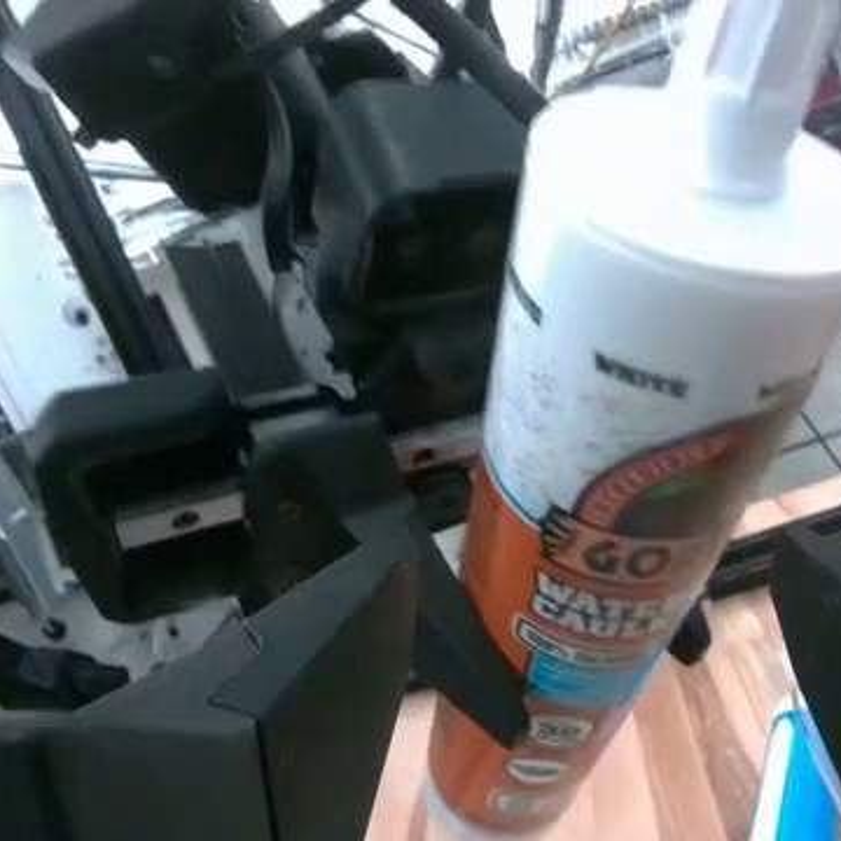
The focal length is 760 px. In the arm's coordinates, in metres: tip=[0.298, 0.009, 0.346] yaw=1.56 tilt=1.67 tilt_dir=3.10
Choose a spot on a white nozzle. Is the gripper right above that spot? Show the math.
White nozzle: at (751, 57)
Going straight down, the gripper lands at: (598, 552)
Gap right in the picture: about 0.032 m
Gap up in the picture: about -0.008 m (as if seen from straight overhead; perspective puts the point's pixel above the landing spot)
Picture right, in the arm's axes = (cos(yaw), sin(yaw)) = (cos(1.56), sin(1.56)) = (0.011, 1.000)
Picture up, in the arm's axes = (-sin(yaw), cos(yaw)) = (-1.000, 0.011)
Move = gap right * picture right + gap up * picture up = 0.032 * (0.011, 1.000) + (-0.008) * (-1.000, 0.011) = (0.008, 0.032) m
Target = tip + move = (0.298, 0.009) + (0.008, 0.032) = (0.306, 0.041) m
Distance to move = sqrt(0.008^2 + 0.032^2) = 0.033 m
Lined up (within 0.02 m)? 0.033 >= 0.02, so no
